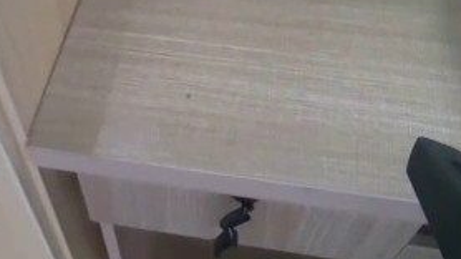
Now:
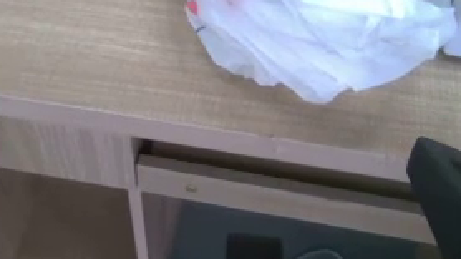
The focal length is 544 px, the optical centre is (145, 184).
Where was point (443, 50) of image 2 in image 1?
out of view
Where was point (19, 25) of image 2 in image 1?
[295, 98]
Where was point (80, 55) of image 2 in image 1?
[380, 135]
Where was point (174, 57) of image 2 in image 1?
out of view
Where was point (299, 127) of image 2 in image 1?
out of view
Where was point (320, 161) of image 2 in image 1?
out of view
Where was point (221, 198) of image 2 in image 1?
out of view
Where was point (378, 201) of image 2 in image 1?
out of view
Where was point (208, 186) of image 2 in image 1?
out of view
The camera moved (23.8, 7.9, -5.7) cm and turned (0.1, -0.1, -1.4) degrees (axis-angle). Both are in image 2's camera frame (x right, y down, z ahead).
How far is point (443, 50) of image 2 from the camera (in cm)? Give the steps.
Match in image 1: out of view, so can't triangulate
Depth ≈ 47.2 cm
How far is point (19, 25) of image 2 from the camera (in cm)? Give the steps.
Match in image 1: (295, 98)
Lens distortion: small
With the camera's turn undone = (295, 98) rotated by (-0.1, 0.1, 1.4) degrees = (298, 103)
Parallax in x = 298 - 19 = 279 px
Pixels from centre = 298 - 145 = 153 px
Depth = (focal length * move right - pixels from centre * move ahead) / parallax = (544 * 23.8 - 153 * (-5.7)) / 279 = (12947.2 - (-872.1)) / 279 = 13819.3 / 279 = 49.5 cm
